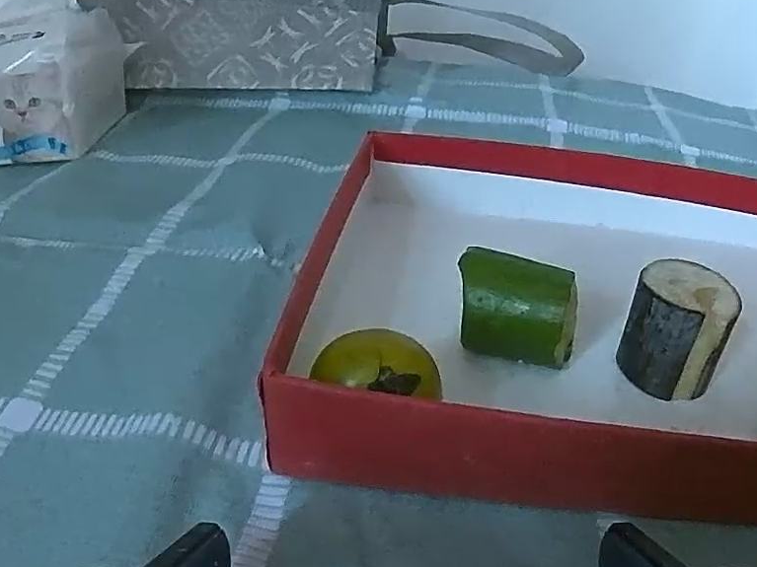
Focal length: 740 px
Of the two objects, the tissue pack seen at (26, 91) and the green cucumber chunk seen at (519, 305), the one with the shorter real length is the green cucumber chunk.
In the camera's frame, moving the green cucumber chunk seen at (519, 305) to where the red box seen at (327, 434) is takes 5.4 centimeters left, 3.5 centimeters down and 4.3 centimeters back.
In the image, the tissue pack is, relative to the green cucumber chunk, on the left.
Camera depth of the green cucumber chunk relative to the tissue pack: closer.
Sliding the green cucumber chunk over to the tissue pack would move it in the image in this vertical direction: up.
